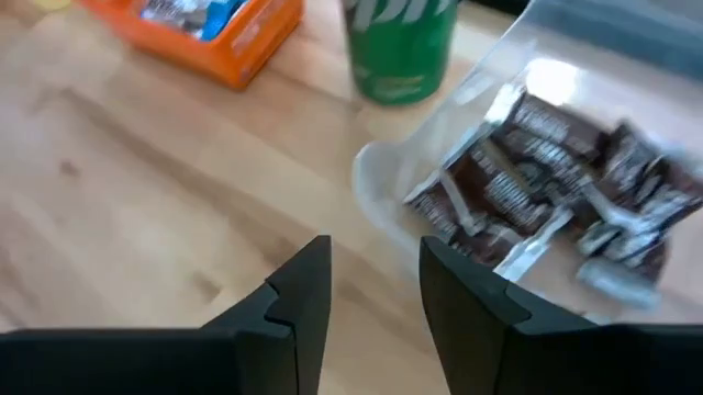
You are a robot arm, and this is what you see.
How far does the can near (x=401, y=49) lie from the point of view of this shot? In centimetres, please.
Around 19.1 cm.
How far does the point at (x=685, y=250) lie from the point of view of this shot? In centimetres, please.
Around 18.4 cm.
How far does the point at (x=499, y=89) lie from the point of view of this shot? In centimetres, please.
Around 23.7 cm.
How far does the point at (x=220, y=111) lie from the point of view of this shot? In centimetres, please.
Around 25.8 cm.
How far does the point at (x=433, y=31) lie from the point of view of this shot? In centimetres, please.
Around 18.5 cm.
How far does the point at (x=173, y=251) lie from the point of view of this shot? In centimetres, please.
Around 21.6 cm.
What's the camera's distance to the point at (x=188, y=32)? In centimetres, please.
Roughly 24.9 cm.
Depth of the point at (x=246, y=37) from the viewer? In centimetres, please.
23.2 cm.
